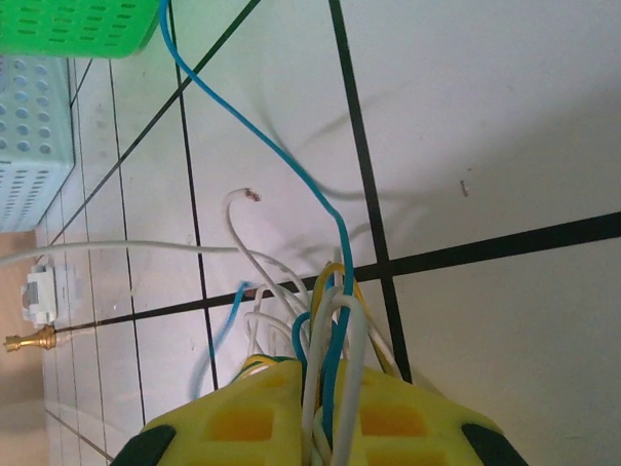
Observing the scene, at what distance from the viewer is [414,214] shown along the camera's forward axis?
0.310 ft

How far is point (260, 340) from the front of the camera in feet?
0.475

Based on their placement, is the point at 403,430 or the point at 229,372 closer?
the point at 403,430

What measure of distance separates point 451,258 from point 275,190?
0.066 metres

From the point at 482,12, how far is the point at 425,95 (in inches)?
0.75

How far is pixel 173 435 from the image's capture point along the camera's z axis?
0.061 metres

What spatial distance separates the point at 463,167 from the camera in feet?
0.279

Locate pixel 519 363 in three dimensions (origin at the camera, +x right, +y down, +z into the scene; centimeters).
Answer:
(4.0, 2.5, 7.7)

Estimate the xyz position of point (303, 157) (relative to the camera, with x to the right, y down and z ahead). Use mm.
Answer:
(-2, -23, 123)

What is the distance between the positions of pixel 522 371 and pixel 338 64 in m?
0.087

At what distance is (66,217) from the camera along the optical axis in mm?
398

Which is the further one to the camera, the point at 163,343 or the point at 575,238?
the point at 163,343

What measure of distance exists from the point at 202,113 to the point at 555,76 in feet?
0.449

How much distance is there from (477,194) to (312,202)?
0.166 ft

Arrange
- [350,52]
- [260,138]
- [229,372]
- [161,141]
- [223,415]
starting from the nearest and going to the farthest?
[223,415], [350,52], [260,138], [229,372], [161,141]

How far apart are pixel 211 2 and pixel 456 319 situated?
154mm

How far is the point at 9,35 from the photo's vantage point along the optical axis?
171 millimetres

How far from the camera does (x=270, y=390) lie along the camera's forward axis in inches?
2.98

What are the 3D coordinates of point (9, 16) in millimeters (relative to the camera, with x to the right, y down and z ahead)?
(-122, -88, 163)

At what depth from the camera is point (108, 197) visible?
285 millimetres

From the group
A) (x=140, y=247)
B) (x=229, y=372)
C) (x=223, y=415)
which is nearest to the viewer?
(x=223, y=415)

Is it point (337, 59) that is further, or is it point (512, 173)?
point (337, 59)

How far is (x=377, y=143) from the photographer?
0.335 ft
